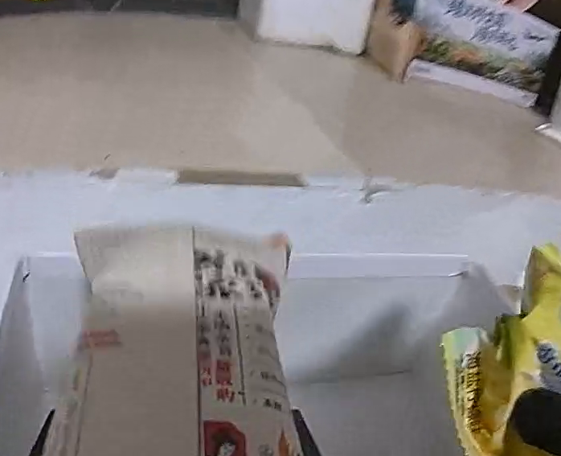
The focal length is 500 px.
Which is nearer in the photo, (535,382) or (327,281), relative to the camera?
(535,382)

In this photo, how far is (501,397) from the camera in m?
0.14

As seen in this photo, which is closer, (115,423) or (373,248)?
(115,423)

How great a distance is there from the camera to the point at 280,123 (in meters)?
0.42

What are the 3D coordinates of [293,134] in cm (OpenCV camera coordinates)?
(1.2, -7.7, 40.4)

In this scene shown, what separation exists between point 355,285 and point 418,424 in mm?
126

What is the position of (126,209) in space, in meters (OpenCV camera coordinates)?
(-0.099, -0.013, 0.309)

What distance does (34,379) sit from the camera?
25.0cm

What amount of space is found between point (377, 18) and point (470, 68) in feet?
0.54

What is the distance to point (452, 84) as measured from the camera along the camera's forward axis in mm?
708

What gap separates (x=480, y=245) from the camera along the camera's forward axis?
446 mm

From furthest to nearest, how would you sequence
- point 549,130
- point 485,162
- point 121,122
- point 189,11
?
point 189,11, point 549,130, point 485,162, point 121,122

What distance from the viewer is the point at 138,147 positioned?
0.33 metres

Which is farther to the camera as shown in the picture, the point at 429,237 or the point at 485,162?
the point at 485,162

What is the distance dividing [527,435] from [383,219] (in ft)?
0.87

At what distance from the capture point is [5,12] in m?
0.64

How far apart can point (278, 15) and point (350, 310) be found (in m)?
0.48

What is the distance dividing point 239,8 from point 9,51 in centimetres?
36.3

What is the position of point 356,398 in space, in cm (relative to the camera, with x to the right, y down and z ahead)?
(5.9, 12.2, 34.6)

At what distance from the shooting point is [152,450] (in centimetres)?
7.6

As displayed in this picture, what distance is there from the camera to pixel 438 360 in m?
0.35

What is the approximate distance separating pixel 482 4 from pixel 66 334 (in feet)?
2.27

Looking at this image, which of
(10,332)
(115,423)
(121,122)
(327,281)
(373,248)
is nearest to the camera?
(115,423)
